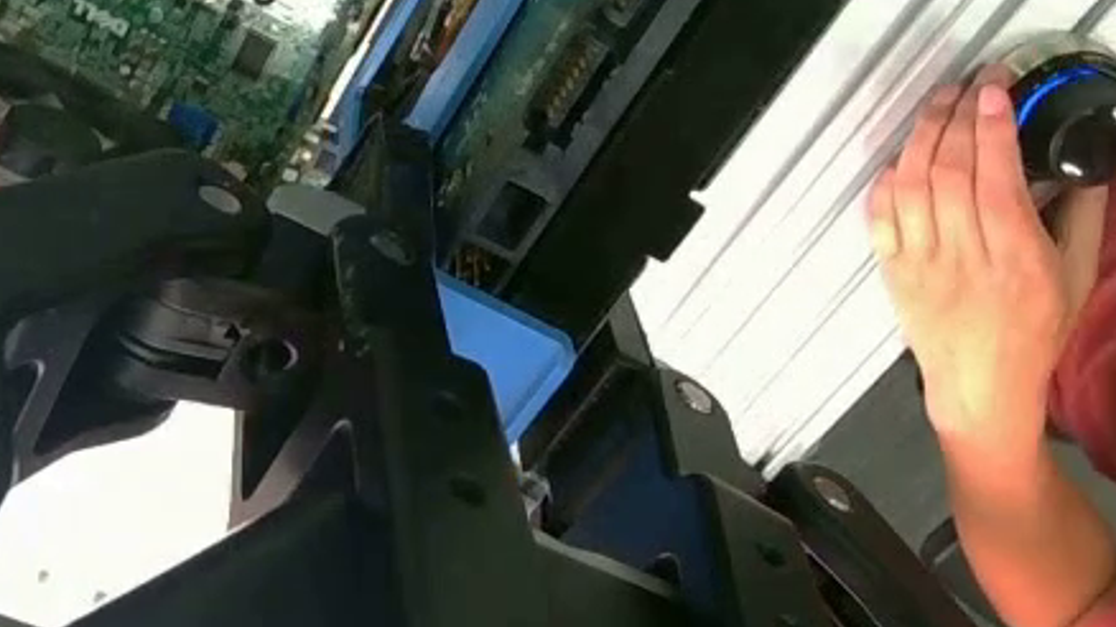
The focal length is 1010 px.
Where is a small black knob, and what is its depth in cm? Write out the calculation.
Pixel: (1079, 121)
Edge pixels: (1063, 33), (1093, 183)
Span in the image = sqrt((1093 - 1063)^2 + (183 - 33)^2) = 153 px
Real span ≈ 7.6 cm
Depth = focal length * real span / span in the image = 1010 * 7.6 / 153 = 50.2 cm
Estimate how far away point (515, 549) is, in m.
0.081
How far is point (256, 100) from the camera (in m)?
0.491
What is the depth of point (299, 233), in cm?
12.2
